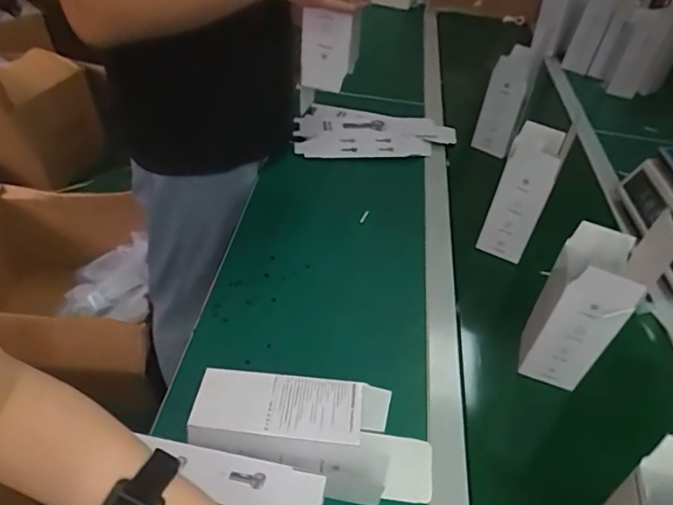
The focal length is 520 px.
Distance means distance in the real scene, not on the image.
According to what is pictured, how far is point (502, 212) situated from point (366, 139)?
1.143ft

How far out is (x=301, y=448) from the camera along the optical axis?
48.8 cm

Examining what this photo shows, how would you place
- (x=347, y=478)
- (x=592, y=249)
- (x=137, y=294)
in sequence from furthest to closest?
1. (x=137, y=294)
2. (x=592, y=249)
3. (x=347, y=478)

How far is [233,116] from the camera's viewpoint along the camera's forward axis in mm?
1039

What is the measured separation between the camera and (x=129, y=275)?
1622 mm

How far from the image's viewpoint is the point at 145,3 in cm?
98.9

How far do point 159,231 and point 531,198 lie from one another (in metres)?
0.628

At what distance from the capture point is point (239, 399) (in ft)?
1.769

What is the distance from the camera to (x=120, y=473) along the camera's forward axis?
0.344m

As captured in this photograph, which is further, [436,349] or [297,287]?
[436,349]

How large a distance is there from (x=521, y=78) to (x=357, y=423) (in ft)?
2.412

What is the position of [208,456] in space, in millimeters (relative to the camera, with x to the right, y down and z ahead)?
(-114, 182, 462)

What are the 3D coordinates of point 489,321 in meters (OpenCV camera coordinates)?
(0.261, 0.117, 0.870)

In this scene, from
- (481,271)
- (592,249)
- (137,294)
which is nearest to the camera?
(592,249)

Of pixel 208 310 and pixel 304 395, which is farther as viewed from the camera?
pixel 208 310

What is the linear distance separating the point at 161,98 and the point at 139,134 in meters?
0.167

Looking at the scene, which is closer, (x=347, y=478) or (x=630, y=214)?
(x=347, y=478)

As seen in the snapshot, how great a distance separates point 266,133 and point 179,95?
0.785 ft

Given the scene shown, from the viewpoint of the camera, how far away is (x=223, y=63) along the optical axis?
0.967 metres

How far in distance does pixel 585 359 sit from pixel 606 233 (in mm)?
150

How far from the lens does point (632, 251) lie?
1.948ft

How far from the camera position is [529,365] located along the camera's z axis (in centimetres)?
63.9

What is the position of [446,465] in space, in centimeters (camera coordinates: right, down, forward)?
(18.7, 36.1, 86.3)
